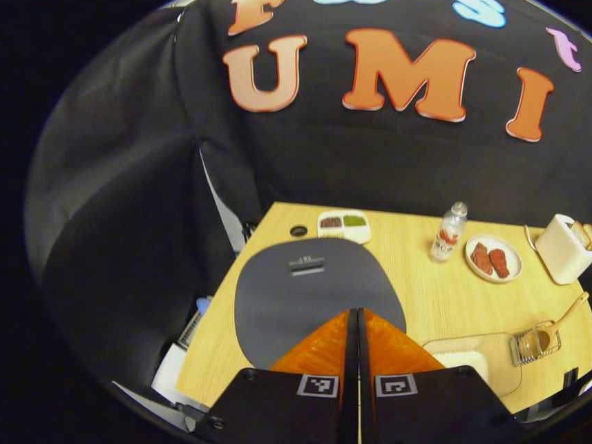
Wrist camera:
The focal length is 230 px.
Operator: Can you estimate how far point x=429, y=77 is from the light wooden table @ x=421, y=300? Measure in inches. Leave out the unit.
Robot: 26.4
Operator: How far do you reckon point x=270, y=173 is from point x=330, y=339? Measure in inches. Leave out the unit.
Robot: 32.2
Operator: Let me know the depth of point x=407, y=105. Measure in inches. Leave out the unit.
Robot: 18.8
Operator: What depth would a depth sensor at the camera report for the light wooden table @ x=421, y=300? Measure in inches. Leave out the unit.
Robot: 17.2
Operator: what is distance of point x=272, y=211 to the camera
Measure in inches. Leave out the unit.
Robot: 33.6
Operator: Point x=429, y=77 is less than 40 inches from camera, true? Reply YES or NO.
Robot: YES
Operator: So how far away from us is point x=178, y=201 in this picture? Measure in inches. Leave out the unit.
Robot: 34.5
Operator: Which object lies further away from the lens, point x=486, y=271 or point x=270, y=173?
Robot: point x=270, y=173
